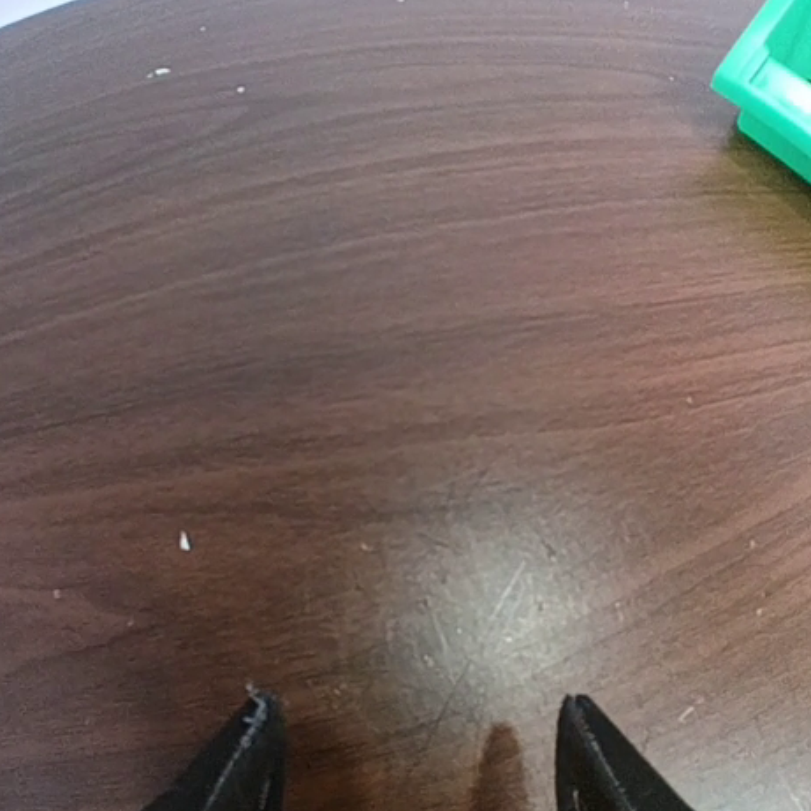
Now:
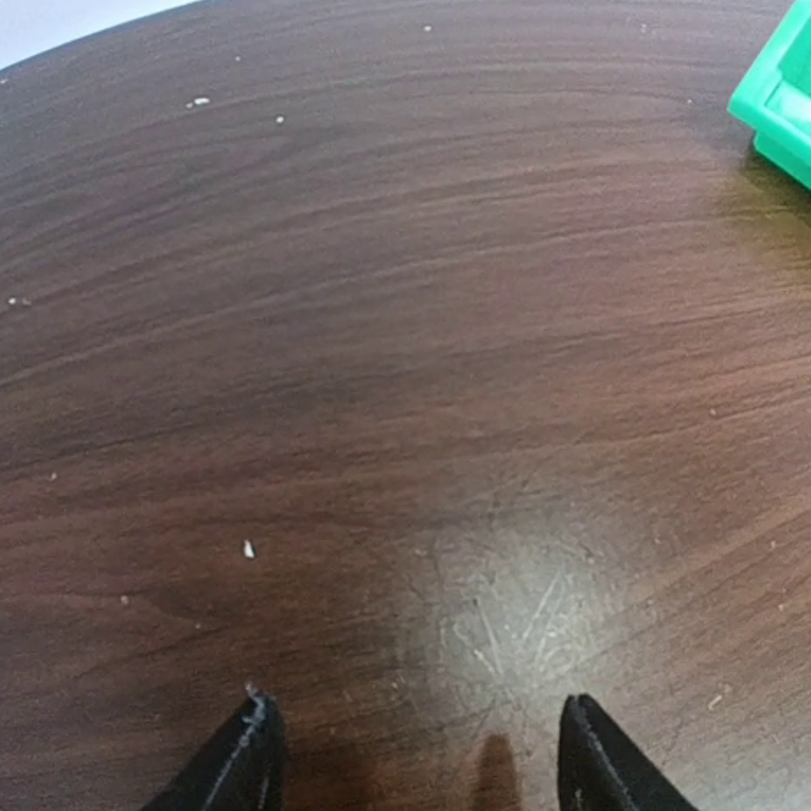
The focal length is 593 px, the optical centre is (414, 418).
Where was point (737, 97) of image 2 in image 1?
[721, 73]
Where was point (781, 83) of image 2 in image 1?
[768, 61]
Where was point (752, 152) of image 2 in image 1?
[735, 131]
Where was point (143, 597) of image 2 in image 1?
[75, 591]
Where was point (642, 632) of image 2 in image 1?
[608, 638]
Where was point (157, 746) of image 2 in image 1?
[89, 751]
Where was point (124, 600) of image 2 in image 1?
[56, 594]
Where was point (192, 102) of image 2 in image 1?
[153, 73]
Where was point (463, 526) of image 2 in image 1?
[414, 520]
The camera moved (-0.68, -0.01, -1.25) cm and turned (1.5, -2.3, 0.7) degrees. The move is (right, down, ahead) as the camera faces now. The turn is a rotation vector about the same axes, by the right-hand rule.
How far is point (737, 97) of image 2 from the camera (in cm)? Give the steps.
In image 1: (721, 73)
Lens distortion: too large to triangulate
Estimated depth ≈ 20.8 cm
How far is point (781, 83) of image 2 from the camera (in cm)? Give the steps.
In image 1: (768, 61)
Lens distortion: too large to triangulate
Estimated depth ≈ 19.6 cm
